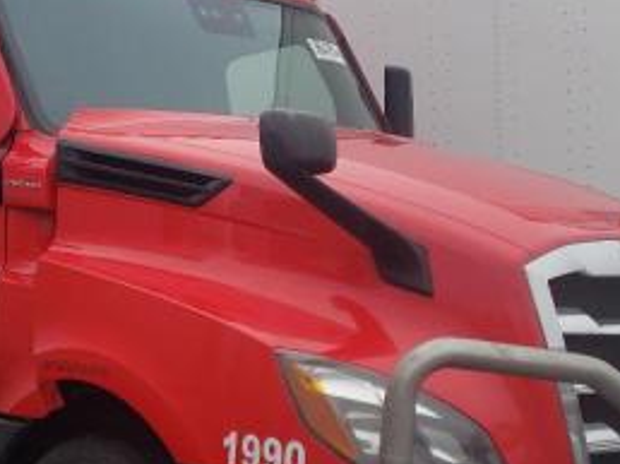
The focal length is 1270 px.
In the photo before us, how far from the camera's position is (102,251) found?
364cm

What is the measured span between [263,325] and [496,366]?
0.63 metres

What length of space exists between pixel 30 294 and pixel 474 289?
1383 mm

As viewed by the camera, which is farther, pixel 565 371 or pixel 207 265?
pixel 207 265

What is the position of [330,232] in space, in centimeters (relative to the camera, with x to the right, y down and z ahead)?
(5, 0, 331)

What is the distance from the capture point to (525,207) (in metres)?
3.54

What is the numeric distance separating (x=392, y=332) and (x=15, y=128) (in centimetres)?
153

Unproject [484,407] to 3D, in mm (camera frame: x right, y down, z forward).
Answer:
(408, 415, 3060)

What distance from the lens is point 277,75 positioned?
4.89 m

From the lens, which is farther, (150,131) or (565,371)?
(150,131)

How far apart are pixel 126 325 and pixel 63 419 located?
1.67 ft

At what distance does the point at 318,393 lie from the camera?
9.87 ft

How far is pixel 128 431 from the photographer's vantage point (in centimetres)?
359

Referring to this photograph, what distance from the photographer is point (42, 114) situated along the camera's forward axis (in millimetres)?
4021

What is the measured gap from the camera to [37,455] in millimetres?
3843

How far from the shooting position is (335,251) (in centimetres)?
329

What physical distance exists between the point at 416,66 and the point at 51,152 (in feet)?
12.2

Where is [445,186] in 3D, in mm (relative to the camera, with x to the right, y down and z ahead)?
(376, -127, 3624)

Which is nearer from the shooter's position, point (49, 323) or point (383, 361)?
point (383, 361)

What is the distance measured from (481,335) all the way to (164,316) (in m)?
0.81

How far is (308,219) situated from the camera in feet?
10.9
